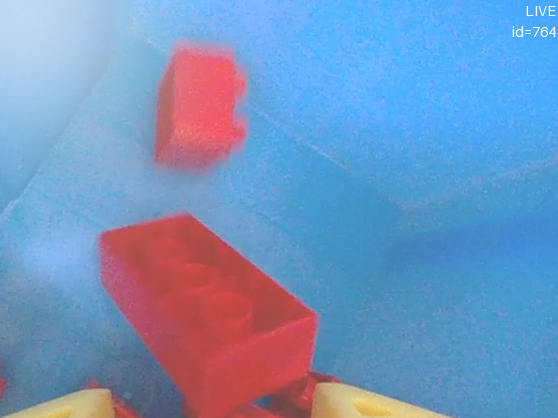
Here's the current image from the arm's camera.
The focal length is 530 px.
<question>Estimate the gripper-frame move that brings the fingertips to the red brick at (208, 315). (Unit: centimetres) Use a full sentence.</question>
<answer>The displacement from the fingertips to the red brick at (208, 315) in the end-effector frame is 0.1 centimetres left, 0.9 centimetres up and 1.7 centimetres forward.</answer>
